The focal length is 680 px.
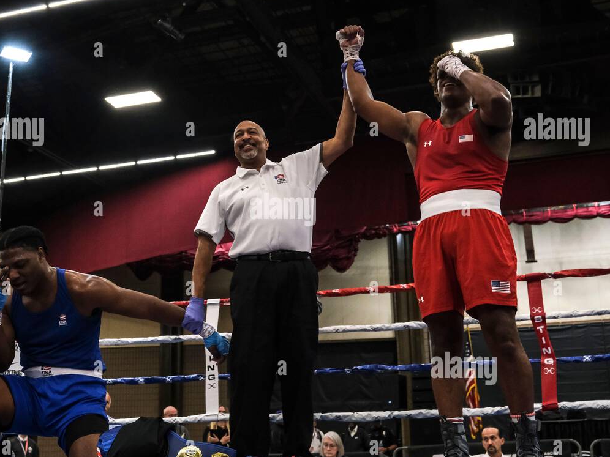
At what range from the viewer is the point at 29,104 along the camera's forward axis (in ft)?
25.2

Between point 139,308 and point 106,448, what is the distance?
0.50 m

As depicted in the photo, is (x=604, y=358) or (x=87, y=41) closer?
(x=604, y=358)

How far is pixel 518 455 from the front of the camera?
2.01 m

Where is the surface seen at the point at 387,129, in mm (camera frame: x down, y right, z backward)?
(-362, 300, -2483)

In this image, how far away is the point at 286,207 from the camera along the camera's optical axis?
2584mm

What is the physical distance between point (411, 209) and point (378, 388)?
3179mm

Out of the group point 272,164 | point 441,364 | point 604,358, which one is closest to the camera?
point 441,364

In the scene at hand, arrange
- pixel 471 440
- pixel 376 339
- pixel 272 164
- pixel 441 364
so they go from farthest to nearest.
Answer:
pixel 376 339 > pixel 471 440 > pixel 272 164 > pixel 441 364

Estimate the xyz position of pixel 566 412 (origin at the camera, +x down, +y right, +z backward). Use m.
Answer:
(2.05, 2.91, -7.57)

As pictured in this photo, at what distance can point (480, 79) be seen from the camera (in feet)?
7.02

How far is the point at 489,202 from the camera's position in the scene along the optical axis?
2174 mm

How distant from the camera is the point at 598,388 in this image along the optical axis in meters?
8.55

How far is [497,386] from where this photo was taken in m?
8.77

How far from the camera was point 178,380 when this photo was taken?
3992mm

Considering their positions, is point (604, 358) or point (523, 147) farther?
point (523, 147)

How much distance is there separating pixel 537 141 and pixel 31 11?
4921 mm

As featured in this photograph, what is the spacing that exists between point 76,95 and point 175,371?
14.0 feet

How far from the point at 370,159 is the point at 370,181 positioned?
23 centimetres

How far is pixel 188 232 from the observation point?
7.56 metres

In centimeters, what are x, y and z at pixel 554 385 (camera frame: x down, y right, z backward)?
(78, 123, -335)

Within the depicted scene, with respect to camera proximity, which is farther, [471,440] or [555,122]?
[471,440]

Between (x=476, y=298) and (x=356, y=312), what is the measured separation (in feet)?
26.2
